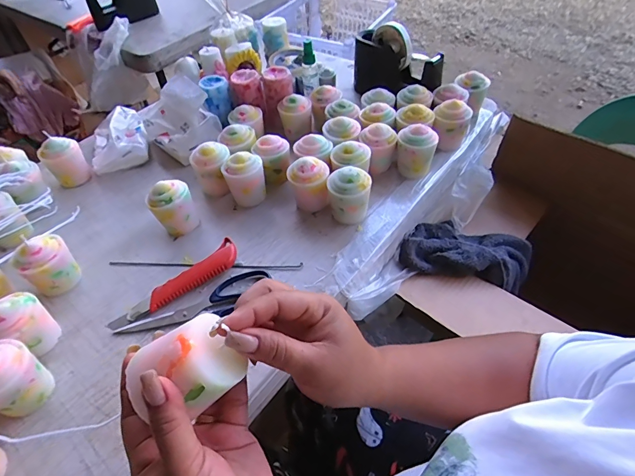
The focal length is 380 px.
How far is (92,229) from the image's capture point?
1.826 feet

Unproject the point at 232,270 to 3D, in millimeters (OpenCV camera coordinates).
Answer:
(-108, 42, 484)

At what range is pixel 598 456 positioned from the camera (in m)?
0.197

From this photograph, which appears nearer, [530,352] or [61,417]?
[530,352]

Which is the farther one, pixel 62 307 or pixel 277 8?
pixel 277 8

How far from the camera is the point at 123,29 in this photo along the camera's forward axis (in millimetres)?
1000

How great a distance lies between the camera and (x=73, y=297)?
47.6 centimetres

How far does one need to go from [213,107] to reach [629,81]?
8.472 ft

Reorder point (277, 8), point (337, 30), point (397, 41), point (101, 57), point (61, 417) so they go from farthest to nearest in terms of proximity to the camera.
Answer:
point (337, 30), point (277, 8), point (101, 57), point (397, 41), point (61, 417)

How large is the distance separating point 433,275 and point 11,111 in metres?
1.350

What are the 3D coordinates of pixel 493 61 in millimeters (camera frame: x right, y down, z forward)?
(1145, -1148, 2479)

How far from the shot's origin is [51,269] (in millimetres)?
446

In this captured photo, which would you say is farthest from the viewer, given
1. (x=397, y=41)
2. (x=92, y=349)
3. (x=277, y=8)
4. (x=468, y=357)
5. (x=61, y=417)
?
(x=277, y=8)

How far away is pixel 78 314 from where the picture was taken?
0.458m

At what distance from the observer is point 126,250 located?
1.725 ft

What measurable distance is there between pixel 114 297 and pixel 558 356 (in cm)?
47.5

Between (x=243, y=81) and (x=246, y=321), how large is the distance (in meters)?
0.520

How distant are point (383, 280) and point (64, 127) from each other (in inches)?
52.23

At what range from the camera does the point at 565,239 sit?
74.2 cm

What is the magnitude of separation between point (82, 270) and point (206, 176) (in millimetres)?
206

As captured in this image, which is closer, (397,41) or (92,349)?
(92,349)

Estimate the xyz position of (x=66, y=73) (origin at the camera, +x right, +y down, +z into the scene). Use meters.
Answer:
(-1.182, -0.778, 1.798)

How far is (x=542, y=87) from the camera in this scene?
229.0cm
